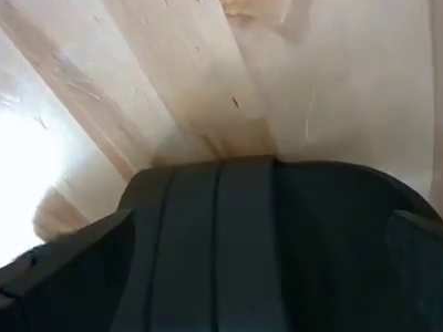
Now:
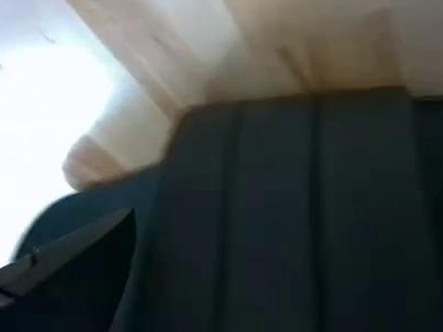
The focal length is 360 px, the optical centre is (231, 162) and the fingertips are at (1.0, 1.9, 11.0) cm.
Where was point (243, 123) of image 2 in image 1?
[173, 181]
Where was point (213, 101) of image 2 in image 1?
[155, 165]
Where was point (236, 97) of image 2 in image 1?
[171, 163]
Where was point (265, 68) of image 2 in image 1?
[192, 145]
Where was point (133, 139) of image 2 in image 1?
[96, 197]
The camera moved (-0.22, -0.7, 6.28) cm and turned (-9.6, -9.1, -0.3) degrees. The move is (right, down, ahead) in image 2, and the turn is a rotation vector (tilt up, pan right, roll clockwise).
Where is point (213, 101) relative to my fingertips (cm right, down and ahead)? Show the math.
Match in image 1: (155, 165)
Lens distortion: small
Without the rotation = (155, 165) rotated by (9.6, 9.1, 0.3) degrees = (213, 104)
Parallax in y = 104 - 101 = 3 px, too small to triangulate
Depth ≈ 14.3 cm
Right of the camera = (x - centre x) · depth / focal length = (213 - 231) · 14.3 / 360 = -0.7 cm
Down from the camera = (y - centre y) · depth / focal length = (101 - 162) · 14.3 / 360 = -2.4 cm
From the fingertips = (right, down, depth) - fingertips = (-0.7, -2.4, 14.3) - (1.0, 1.9, 11.0) = (-1.7, -4.3, 3.3) cm
Is that point where the fingertips would close? no
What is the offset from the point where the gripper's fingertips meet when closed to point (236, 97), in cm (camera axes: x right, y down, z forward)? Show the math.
Match in image 1: (171, 163)
Lens distortion: small
Without the rotation = (171, 163) rotated by (9.6, 9.1, 0.3) degrees = (229, 102)
Parallax in x = 229 - 236 = -7 px, too small to triangulate
Depth ≈ 14.0 cm
Right of the camera = (x - centre x) · depth / focal length = (236 - 231) · 14.0 / 360 = 0.2 cm
Down from the camera = (y - centre y) · depth / focal length = (97 - 162) · 14.0 / 360 = -2.5 cm
From the fingertips = (right, down, depth) - fingertips = (0.2, -2.5, 14.0) - (1.0, 1.9, 11.0) = (-0.8, -4.4, 3.0) cm
Is that point where the fingertips would close? no
